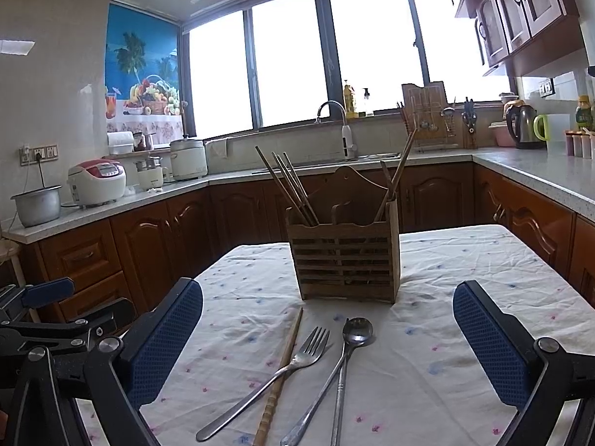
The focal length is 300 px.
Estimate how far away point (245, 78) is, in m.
2.272
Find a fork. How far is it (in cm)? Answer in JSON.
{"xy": [312, 349], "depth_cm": 30.5}
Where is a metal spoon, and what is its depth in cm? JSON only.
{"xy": [356, 333], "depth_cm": 30.6}
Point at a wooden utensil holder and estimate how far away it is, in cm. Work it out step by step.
Position in the image: (339, 260)
Opposite edges: (293, 258), (399, 251)
Size in the image = sqrt((399 - 293)**2 + (258 - 251)**2) = 106 px
True size ~ 14.9 cm
Depth = focal length * true size / size in the image = 300 * 14.9 / 106 = 42.2 cm
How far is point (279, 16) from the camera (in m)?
2.118
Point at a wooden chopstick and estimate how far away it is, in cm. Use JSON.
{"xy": [274, 393], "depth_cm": 23.8}
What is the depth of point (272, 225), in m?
1.605
